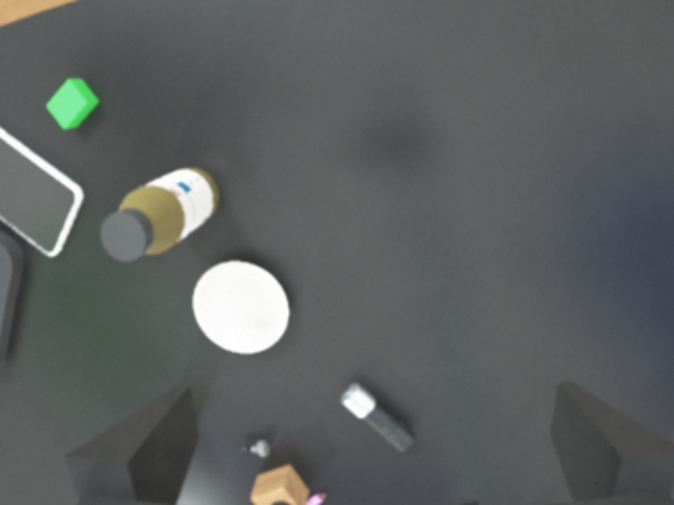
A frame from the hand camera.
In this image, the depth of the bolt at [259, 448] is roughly 48 cm.
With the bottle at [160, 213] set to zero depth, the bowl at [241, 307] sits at 12 cm.
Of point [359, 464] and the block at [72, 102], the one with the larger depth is point [359, 464].
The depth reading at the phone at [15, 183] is 44 cm.
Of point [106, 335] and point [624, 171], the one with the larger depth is point [106, 335].
